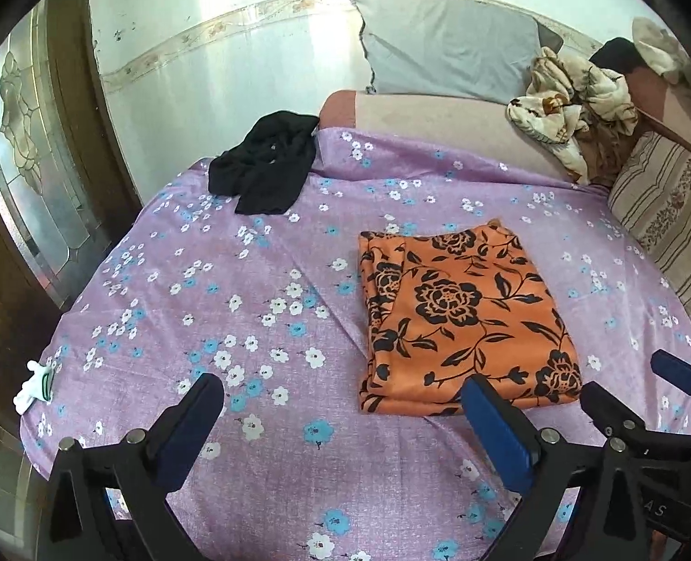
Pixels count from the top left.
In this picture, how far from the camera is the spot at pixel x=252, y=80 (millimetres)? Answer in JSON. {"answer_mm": 688}
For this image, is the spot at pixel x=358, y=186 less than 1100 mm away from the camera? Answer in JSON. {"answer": true}
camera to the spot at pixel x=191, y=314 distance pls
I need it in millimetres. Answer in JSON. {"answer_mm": 352}
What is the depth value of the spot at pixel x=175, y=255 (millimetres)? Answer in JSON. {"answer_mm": 474}
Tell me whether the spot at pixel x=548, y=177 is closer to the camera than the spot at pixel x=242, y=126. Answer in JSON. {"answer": true}
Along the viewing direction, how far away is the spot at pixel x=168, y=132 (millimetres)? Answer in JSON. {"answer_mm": 783}
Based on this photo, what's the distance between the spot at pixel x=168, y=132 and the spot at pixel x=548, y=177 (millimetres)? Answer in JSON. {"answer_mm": 1225}
